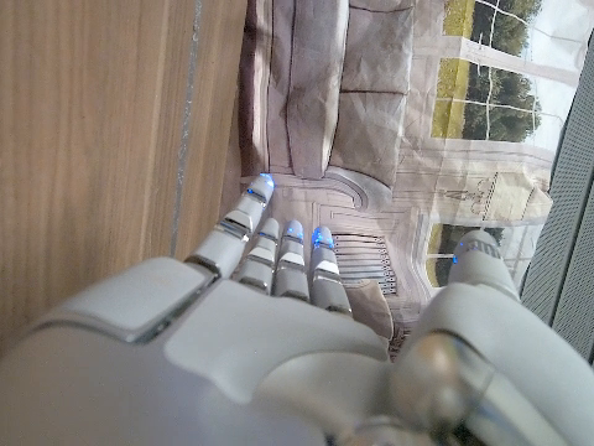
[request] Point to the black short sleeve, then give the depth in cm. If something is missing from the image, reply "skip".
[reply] skip
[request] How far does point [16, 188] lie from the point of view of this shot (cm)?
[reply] Roughly 15.3 centimeters
